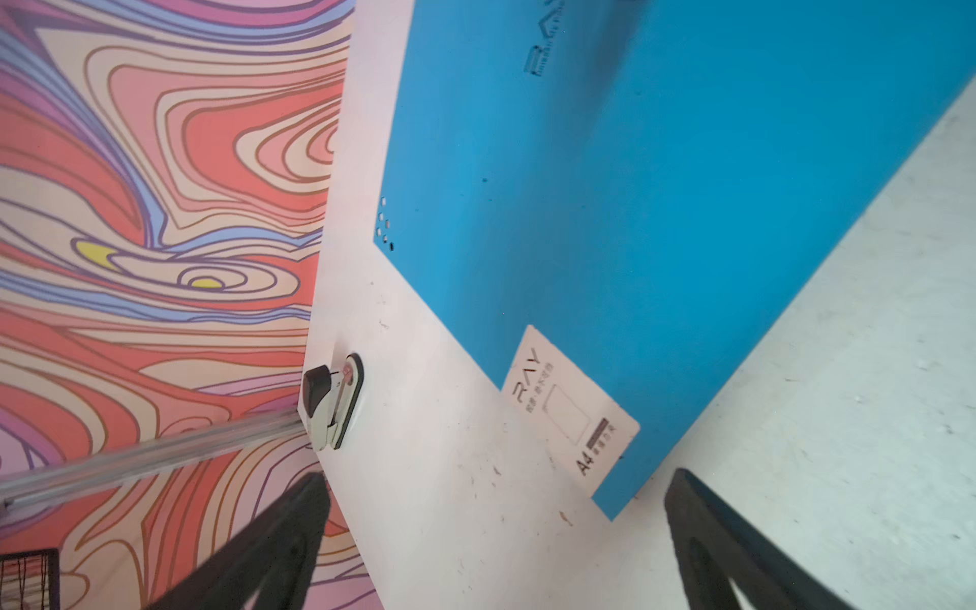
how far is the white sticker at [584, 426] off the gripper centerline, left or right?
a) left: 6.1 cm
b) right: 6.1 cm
b
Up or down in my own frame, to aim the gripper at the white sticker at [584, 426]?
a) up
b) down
b
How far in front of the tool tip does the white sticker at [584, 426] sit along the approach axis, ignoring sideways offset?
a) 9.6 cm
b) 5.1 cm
a
